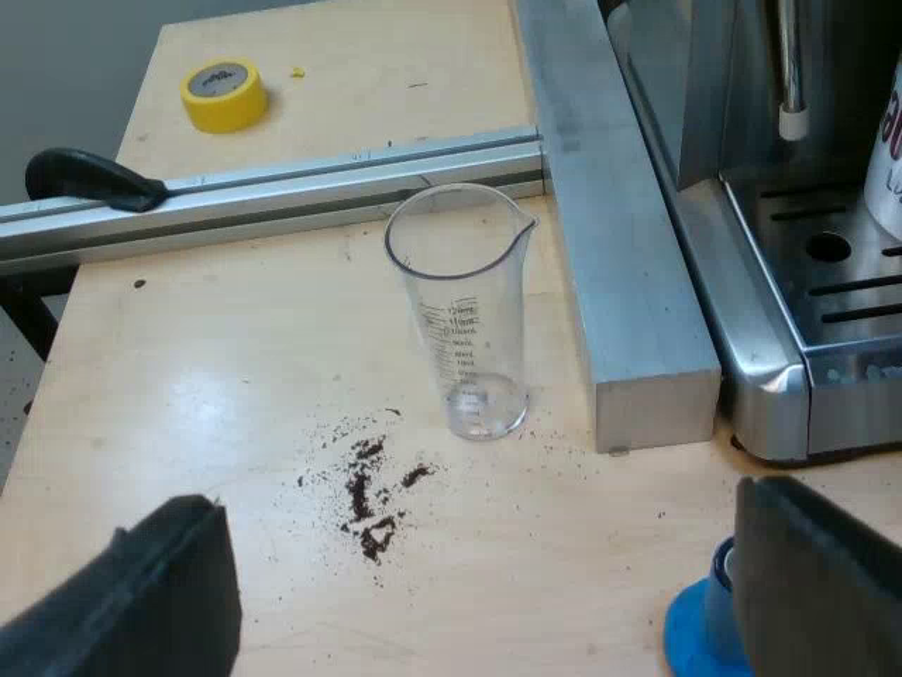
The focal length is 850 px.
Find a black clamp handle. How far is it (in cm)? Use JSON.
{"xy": [85, 177], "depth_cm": 50.3}
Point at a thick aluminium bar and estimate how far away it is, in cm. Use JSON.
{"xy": [620, 240], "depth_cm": 40.2}
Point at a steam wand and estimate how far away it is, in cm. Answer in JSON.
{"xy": [795, 79], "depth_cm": 36.7}
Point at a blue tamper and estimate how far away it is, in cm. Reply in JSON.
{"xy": [694, 635], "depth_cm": 31.2}
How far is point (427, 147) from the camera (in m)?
0.506
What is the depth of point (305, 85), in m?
0.617
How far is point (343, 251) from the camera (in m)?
0.502
